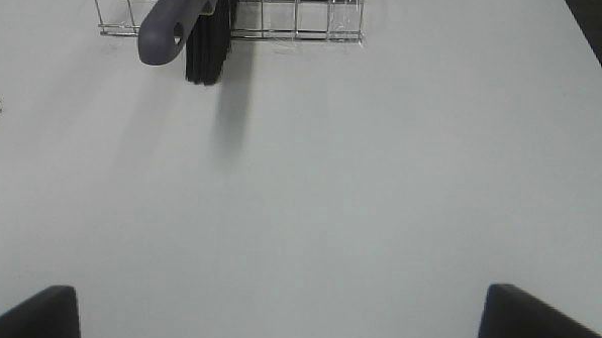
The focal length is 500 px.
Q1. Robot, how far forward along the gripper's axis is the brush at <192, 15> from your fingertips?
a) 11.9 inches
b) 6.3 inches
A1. a

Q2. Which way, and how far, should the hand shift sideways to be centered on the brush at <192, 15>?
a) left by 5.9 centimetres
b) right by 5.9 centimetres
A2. a

